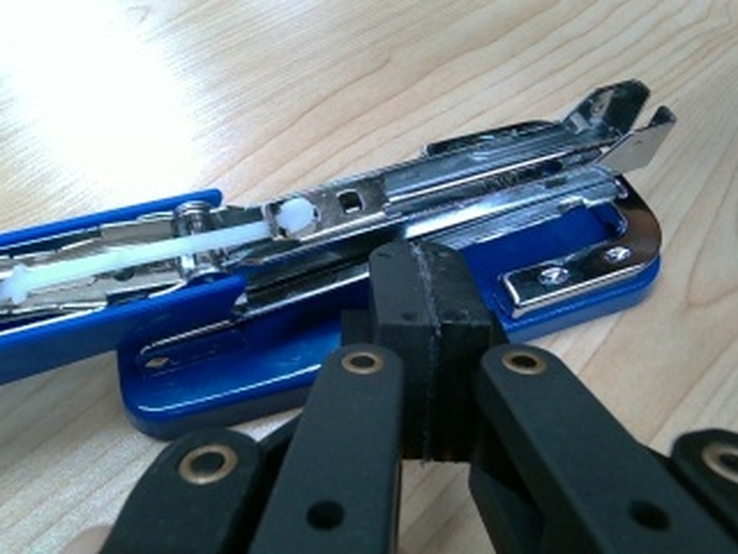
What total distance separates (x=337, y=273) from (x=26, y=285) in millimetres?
58

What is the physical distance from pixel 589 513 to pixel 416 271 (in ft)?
0.148

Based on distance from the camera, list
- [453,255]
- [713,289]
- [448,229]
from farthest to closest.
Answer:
[713,289], [448,229], [453,255]

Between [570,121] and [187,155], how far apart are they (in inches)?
4.35

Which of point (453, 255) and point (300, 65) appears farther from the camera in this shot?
point (300, 65)

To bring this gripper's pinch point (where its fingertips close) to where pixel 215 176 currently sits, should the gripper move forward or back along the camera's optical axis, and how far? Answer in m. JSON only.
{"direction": "forward", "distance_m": 0.037}

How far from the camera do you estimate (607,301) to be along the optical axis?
120 millimetres

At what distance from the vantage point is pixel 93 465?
10.2 cm

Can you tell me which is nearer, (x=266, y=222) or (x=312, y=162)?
(x=266, y=222)

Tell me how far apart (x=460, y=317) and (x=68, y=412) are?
0.298ft

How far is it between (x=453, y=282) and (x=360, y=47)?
0.144m

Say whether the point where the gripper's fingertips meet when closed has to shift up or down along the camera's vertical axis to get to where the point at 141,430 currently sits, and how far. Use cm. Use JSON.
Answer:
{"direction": "down", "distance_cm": 2.4}

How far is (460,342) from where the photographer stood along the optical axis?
2.77 inches

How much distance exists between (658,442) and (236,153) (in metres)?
0.137

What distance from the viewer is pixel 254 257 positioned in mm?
96

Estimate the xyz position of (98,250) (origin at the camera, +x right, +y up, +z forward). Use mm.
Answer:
(-52, 5, 94)

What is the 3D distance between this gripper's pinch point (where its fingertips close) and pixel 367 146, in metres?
0.068

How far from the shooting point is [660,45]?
200 mm

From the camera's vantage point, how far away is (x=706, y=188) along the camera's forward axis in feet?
0.509

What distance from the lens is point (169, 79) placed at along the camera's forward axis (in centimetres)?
17.7

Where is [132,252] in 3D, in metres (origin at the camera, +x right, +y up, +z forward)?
(-0.045, 0.005, 0.095)

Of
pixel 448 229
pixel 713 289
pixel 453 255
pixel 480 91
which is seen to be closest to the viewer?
pixel 453 255

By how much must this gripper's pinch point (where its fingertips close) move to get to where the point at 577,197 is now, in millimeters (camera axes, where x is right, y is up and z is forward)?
(41, 26, 4)

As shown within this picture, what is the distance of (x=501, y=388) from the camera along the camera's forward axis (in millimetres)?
63

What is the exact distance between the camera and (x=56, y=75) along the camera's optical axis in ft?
0.578

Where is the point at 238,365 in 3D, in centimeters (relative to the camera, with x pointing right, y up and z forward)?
(-2.7, -1.9, 10.4)

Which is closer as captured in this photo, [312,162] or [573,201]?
[573,201]
